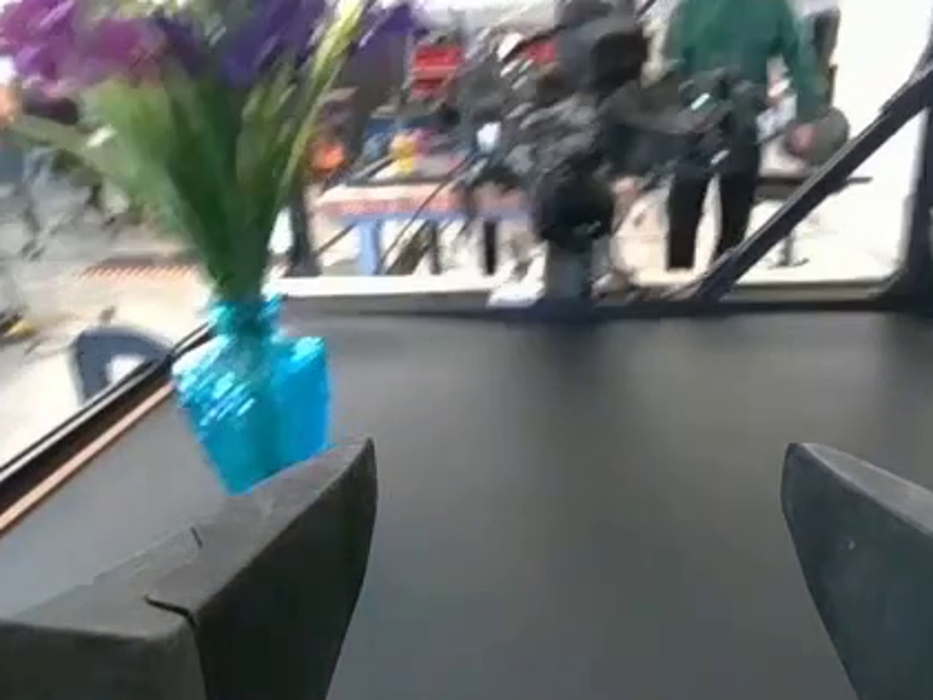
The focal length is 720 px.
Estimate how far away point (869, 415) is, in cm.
52.7
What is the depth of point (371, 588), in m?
0.37
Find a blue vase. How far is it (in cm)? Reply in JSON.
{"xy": [249, 379], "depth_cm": 41.3}
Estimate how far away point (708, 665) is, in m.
0.31
